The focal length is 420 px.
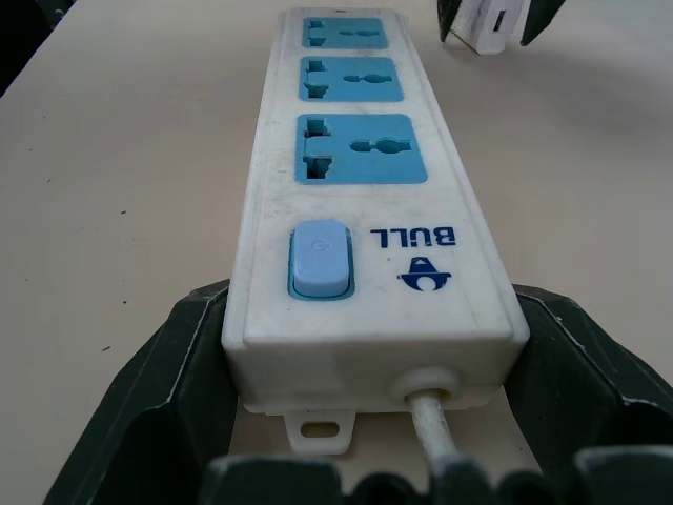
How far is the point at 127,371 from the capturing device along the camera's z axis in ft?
0.203

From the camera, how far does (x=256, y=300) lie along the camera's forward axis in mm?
73

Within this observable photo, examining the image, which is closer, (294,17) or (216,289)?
(216,289)

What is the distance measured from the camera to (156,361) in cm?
6.3

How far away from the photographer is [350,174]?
0.097 metres

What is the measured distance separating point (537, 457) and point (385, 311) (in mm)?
38

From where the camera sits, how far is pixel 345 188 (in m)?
0.094

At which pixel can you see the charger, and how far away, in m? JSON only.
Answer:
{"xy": [493, 24], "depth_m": 0.235}

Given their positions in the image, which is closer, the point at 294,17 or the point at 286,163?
the point at 286,163

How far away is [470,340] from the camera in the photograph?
2.75 inches

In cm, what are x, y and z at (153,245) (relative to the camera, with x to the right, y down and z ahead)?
(-5.4, -0.2, 12.7)

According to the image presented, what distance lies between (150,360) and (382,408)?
0.151ft

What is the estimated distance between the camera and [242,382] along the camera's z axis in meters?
0.075

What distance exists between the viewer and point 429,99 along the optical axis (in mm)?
122

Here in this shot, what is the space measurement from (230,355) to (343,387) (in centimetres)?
2.2

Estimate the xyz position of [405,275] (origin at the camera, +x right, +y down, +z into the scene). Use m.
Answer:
(0.014, 0.004, 0.077)
